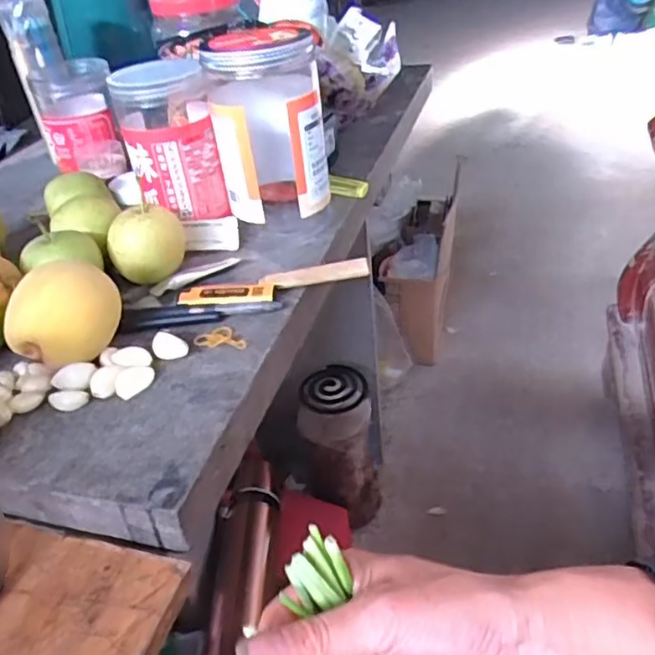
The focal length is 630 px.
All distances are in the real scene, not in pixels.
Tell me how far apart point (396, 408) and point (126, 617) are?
964 mm

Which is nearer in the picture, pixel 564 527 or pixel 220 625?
pixel 220 625

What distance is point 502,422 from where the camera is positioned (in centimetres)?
121.6

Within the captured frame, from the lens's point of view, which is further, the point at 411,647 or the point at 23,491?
the point at 23,491

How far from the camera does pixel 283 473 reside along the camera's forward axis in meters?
1.101

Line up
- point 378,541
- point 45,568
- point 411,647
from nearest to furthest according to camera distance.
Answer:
point 411,647, point 45,568, point 378,541

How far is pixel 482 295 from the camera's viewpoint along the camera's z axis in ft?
5.415

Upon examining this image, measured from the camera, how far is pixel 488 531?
40.51 inches

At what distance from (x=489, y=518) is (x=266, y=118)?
0.751 meters

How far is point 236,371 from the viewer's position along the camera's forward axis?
1.455 feet

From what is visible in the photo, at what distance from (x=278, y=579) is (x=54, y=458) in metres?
0.538

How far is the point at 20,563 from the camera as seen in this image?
367 mm

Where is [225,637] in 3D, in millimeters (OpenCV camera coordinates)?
(-119, 363, 741)

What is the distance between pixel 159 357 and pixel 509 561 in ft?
2.464

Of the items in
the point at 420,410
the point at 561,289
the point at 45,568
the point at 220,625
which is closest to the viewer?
the point at 45,568

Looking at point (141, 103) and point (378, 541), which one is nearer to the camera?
point (141, 103)

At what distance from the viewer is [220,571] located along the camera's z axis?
82.4 centimetres

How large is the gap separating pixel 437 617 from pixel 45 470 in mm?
257

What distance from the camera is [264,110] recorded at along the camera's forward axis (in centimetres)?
61.0

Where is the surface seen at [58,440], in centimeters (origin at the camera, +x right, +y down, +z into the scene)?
(-17.4, 7.3, 41.0)

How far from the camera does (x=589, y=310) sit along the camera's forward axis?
1.570 m

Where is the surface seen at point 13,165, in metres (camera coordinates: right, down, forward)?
(-0.422, -0.218, 0.852)

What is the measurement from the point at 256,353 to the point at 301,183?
17.9 cm
